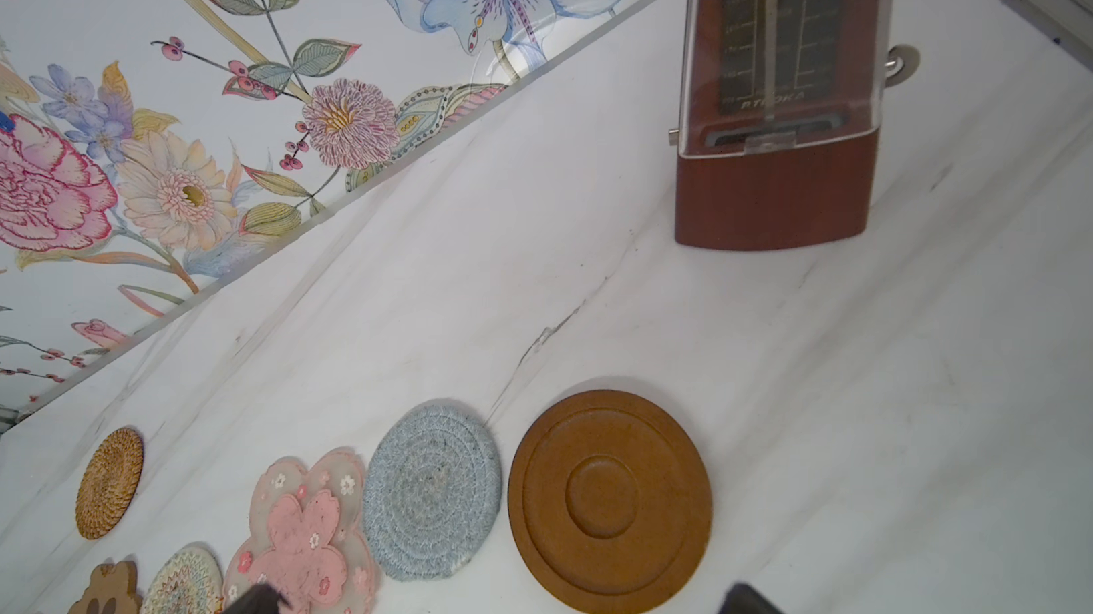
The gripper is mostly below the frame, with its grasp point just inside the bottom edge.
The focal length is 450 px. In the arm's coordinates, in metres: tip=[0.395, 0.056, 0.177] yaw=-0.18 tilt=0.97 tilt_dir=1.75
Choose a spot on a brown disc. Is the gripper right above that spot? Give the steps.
Brown disc: at (607, 486)
Spot straight below the gripper: (631, 583)
Offset right in the image ~ -0.007 m
Offset up in the image ~ 0.045 m
Image right, in the arm's axes = (cos(yaw), sin(yaw)) = (cos(-0.18), sin(-0.18)) = (0.984, -0.179)
Image up, in the arm's axes = (-sin(yaw), cos(yaw)) = (0.179, 0.984)
Move = offset right * image right + offset up * image up = -0.007 * (0.984, -0.179) + 0.045 * (0.179, 0.984) = (0.001, 0.046) m
Target = tip + move = (0.395, 0.056) + (0.001, 0.046) = (0.396, 0.102) m
Distance to move = sqrt(0.001**2 + 0.046**2) = 0.046 m
Lined up (within 0.02 m)? 0.046 >= 0.02, so no
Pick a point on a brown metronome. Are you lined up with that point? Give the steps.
Brown metronome: at (786, 38)
Spot straight below the gripper: (631, 583)
Offset right in the image ~ 0.101 m
Offset up in the image ~ 0.184 m
Image right, in the arm's axes = (cos(yaw), sin(yaw)) = (cos(-0.18), sin(-0.18)) = (0.984, -0.179)
Image up, in the arm's axes = (-sin(yaw), cos(yaw)) = (0.179, 0.984)
Move = offset right * image right + offset up * image up = 0.101 * (0.984, -0.179) + 0.184 * (0.179, 0.984) = (0.132, 0.163) m
Target = tip + move = (0.395, 0.056) + (0.132, 0.163) = (0.527, 0.219) m
Distance to move = sqrt(0.132**2 + 0.163**2) = 0.210 m
Lined up (within 0.02 m)? 0.210 >= 0.02, so no
